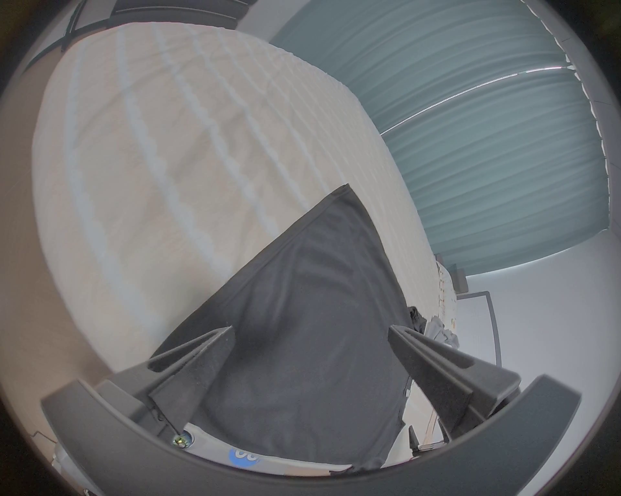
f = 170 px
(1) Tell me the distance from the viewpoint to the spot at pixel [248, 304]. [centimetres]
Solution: 15.1 centimetres.
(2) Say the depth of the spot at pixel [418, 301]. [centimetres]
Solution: 57.7 centimetres.
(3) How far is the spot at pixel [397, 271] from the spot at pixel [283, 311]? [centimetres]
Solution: 39.6 centimetres.
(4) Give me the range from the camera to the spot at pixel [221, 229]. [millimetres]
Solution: 151 millimetres.
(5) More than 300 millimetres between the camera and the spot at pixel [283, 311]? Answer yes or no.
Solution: No.
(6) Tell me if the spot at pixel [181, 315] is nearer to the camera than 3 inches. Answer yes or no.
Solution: No.
